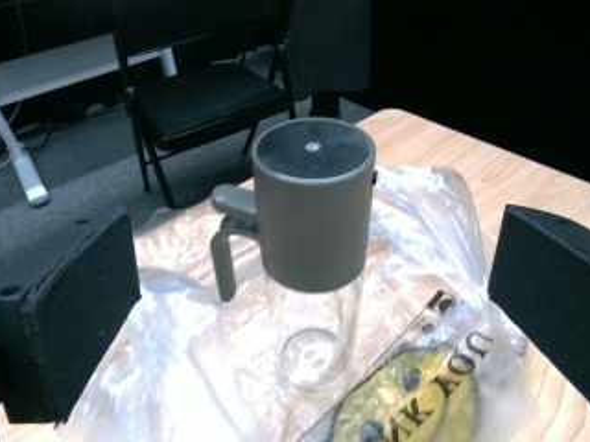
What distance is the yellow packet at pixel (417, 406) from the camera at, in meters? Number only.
0.265
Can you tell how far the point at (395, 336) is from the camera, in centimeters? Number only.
31.6
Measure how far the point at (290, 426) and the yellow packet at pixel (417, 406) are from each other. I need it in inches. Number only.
3.3
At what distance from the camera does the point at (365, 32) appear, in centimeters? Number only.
125.4
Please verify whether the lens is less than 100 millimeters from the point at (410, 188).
no
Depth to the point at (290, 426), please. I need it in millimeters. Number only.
263
